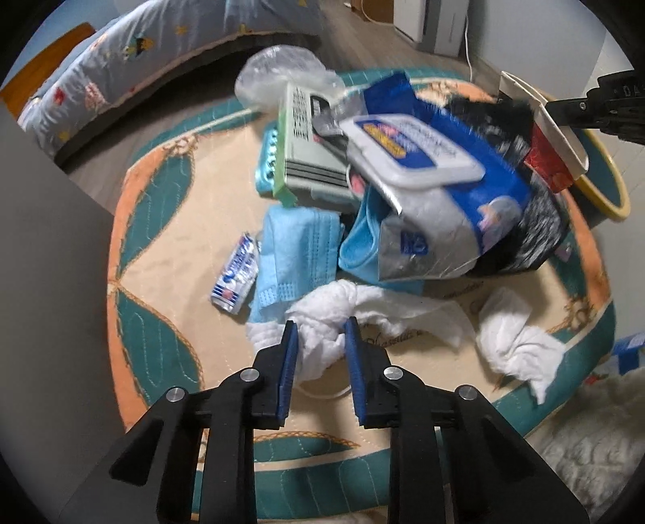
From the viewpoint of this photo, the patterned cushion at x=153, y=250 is 8 in away.
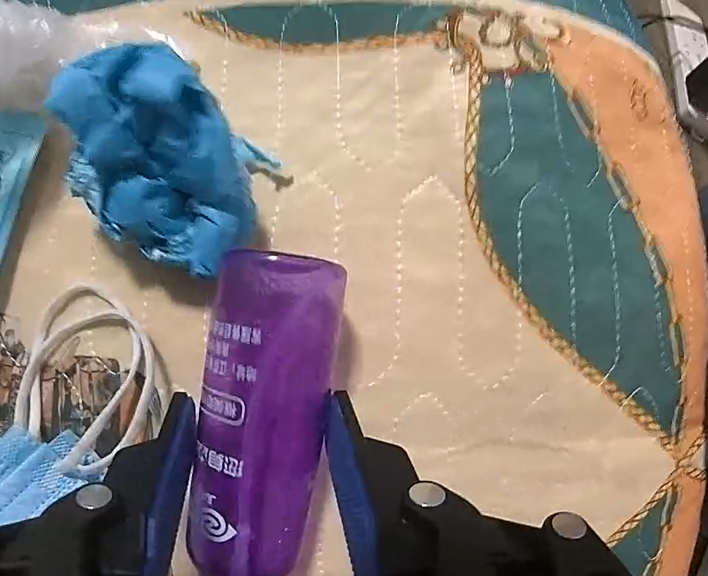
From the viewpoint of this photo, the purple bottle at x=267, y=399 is 4 in away.
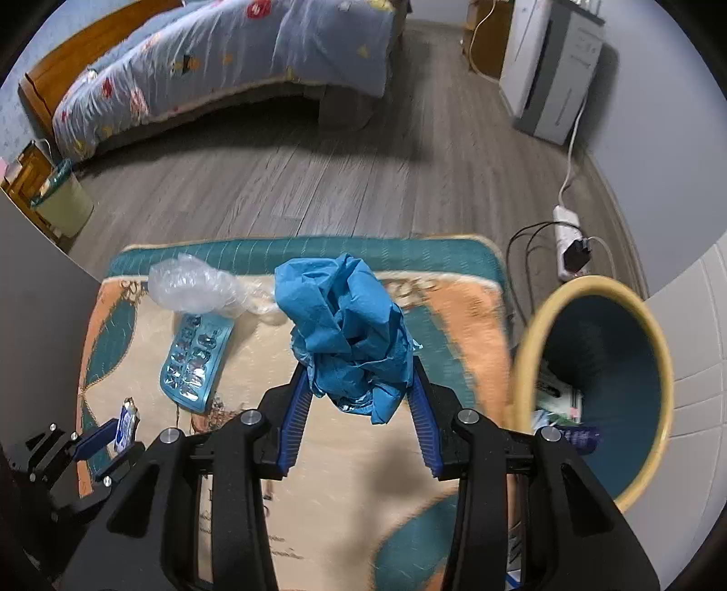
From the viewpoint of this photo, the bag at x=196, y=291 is 8 in away.
